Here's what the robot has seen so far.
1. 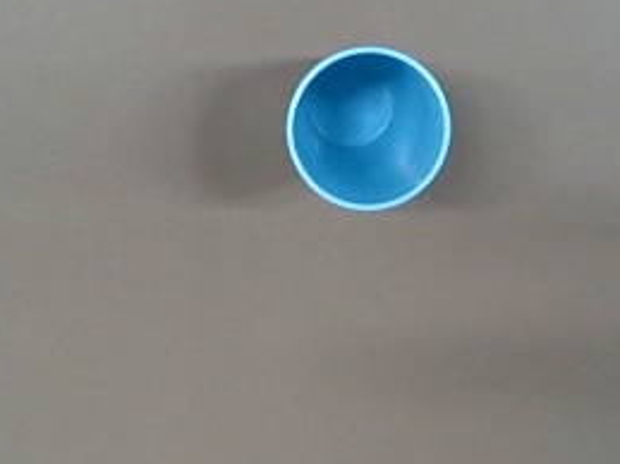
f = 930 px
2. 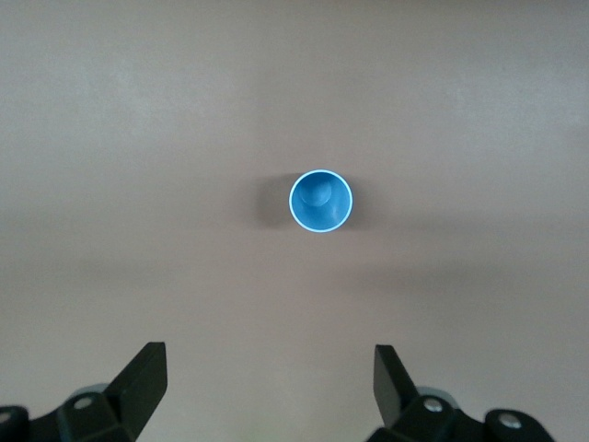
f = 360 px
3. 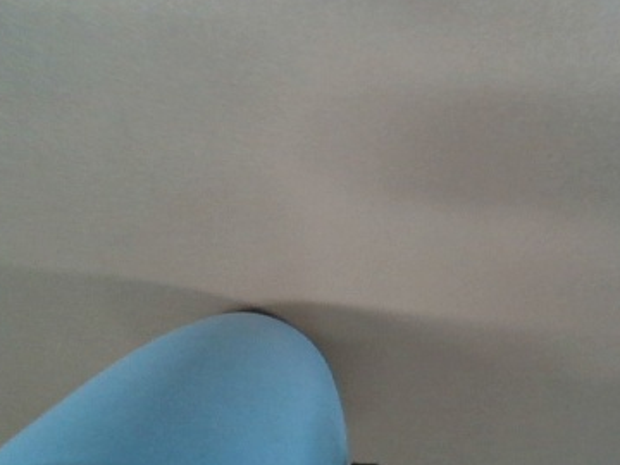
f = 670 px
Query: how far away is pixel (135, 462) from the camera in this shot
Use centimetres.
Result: About 10.1 centimeters from the camera.
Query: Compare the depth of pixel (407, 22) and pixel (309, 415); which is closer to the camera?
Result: Pixel (309, 415) is nearer.
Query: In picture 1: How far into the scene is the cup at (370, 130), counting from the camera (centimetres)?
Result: It's about 54.1 centimeters away.
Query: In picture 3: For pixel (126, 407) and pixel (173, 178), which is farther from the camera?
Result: That would be pixel (173, 178).
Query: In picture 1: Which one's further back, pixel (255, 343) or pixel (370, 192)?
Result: Pixel (255, 343) is further.
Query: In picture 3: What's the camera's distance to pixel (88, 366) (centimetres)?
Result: Roughly 21.7 centimeters from the viewpoint.
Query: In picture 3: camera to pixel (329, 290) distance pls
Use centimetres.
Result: About 19.8 centimeters from the camera.
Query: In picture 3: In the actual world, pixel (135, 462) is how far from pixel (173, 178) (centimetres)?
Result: 10.6 centimeters
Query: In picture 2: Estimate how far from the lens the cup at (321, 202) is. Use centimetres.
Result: 54.1 centimeters from the camera.
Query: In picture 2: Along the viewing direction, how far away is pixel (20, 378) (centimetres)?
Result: I'd estimate 59.9 centimeters.
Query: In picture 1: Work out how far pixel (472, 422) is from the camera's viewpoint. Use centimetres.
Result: Around 59.1 centimeters.
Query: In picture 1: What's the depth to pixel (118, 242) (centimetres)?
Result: About 55.7 centimeters.
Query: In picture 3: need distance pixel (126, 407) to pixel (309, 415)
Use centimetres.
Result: Best guess: 4.3 centimeters.
